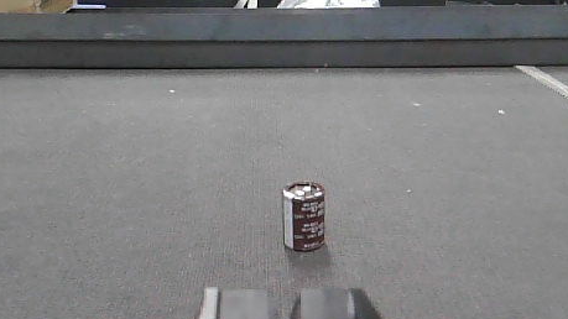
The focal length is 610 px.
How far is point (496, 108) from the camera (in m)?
0.719
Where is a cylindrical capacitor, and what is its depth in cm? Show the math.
Location: (305, 216)
Edge pixels: (303, 182), (303, 251)
Apparent span = 251 - 182 = 69 px
Real span ≈ 4.9 cm
Depth = focal length · real span / apparent span = 610 · 4.9 / 69 = 43.3 cm
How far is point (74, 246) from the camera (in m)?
0.444
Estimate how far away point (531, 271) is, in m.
0.410
